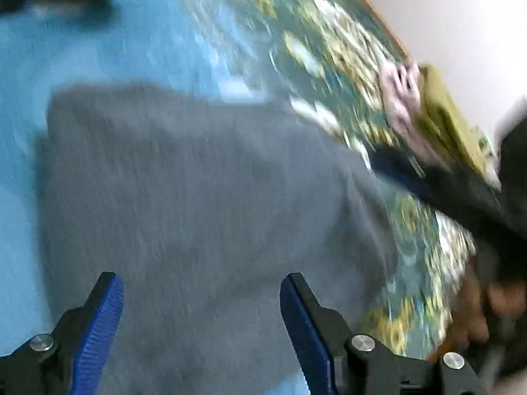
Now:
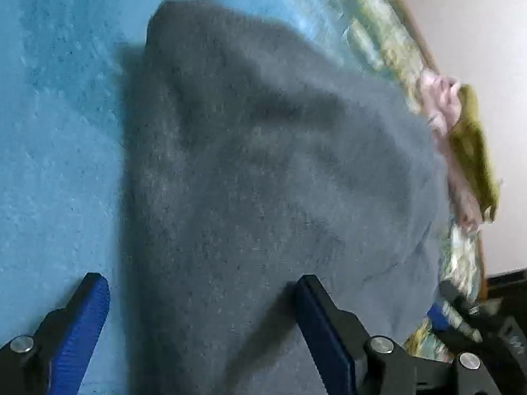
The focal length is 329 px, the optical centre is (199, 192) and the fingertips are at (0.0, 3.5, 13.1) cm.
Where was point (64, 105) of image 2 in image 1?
[0, 188]
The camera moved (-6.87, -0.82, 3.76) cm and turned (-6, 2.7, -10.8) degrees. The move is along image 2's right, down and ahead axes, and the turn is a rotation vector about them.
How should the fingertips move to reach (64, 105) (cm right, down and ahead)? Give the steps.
Same point in image 1: (0, 188)
Lens distortion: too large to triangulate
Depth by eye ~ 12.5 cm
Right of the camera ~ -5.6 cm
Down from the camera ~ -3.6 cm
From the fingertips = (right, down, depth) - fingertips = (-5.6, -3.6, 12.5) - (0.0, 3.5, 13.1) = (-5.6, -7.1, -0.6) cm
Between the fingers? no
